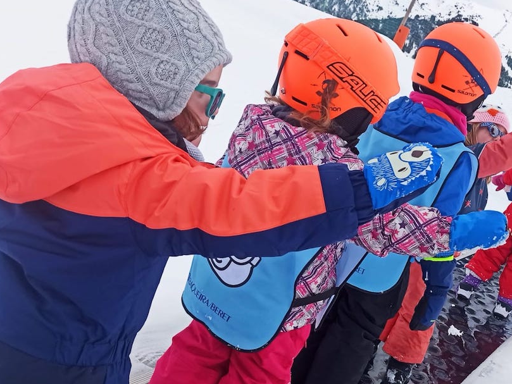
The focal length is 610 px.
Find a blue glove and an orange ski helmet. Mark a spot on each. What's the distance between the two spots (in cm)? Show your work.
Blue glove: at (401, 175), depth ≈ 93.1 cm
Orange ski helmet: at (338, 65), depth ≈ 132.3 cm
Offset in the image plane ≈ 27.4 cm
Depth offset = 132.3 - 93.1 = 39.2 cm
Total distance = √(offset in the image plane² + depth offset²) = √(27.4² + 39.2²) = 47.8 cm
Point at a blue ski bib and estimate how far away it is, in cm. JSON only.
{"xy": [450, 168], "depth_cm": 161.4}
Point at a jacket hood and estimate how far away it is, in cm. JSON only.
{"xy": [51, 132], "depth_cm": 86.9}
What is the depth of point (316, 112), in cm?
132.0
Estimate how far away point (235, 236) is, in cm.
90.1
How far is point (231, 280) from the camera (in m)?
1.34
